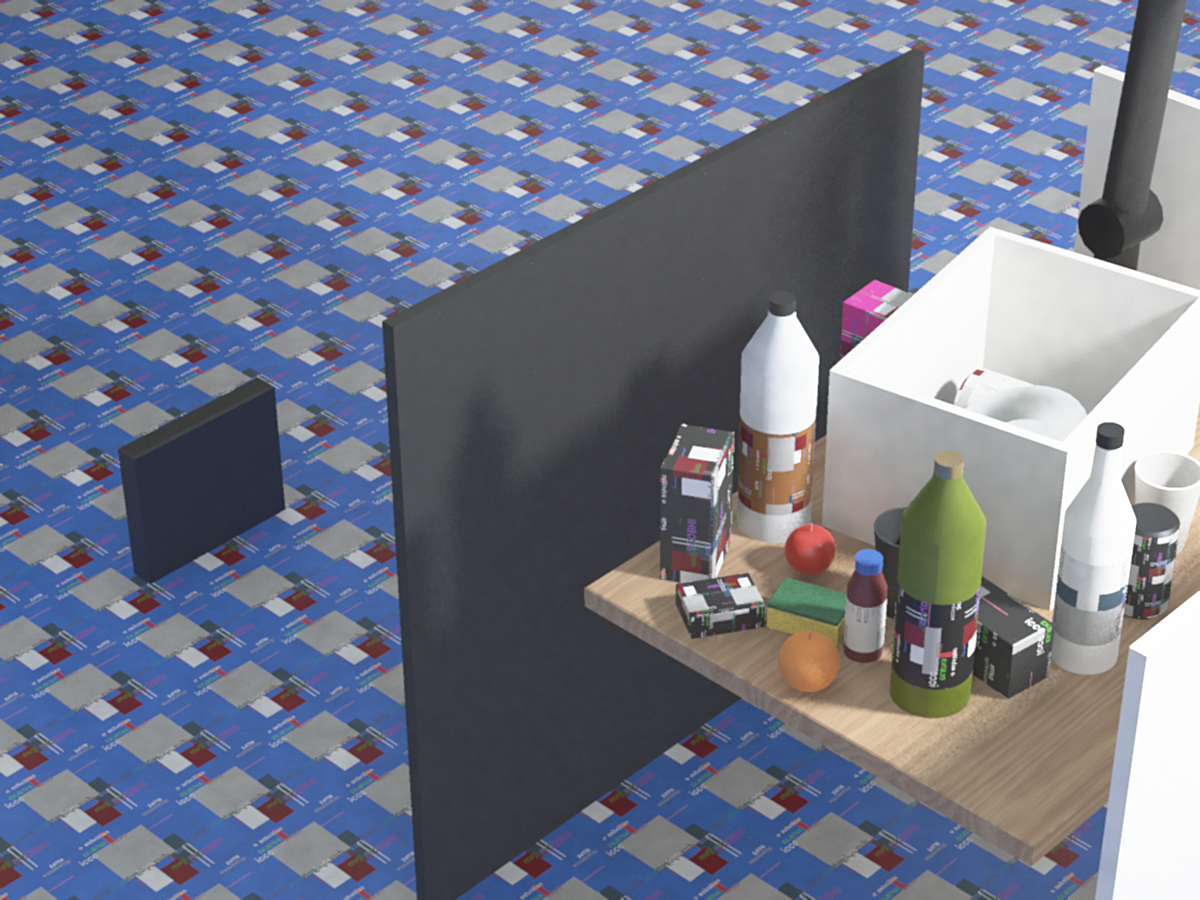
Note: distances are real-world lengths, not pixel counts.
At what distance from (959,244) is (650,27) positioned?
1.15 m

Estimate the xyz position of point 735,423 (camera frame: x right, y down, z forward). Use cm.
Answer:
(19.0, -3.7, 371.6)

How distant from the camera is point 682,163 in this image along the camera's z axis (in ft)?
17.88

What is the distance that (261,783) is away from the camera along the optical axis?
387.1 centimetres

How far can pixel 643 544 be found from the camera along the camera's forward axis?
366.5 centimetres

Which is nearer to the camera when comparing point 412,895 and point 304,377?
point 412,895

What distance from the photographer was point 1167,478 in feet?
10.23

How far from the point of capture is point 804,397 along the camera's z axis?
9.939 ft

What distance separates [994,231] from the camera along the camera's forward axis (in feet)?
10.84

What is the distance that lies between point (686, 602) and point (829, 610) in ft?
0.53

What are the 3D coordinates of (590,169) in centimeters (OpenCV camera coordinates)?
(-1.9, -57.5, 543.1)

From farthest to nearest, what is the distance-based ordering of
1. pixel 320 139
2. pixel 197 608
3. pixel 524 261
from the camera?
pixel 320 139 → pixel 197 608 → pixel 524 261

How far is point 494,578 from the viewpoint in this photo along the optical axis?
344.1 centimetres

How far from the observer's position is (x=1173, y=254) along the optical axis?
351.4 cm

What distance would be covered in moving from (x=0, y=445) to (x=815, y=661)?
217.0 cm

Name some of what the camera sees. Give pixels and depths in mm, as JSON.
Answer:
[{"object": "bottle", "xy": [938, 594], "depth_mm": 2772}, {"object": "cup", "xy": [1170, 485], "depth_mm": 3121}]

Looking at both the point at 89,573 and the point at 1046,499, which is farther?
the point at 89,573

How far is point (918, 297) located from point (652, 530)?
0.66 meters
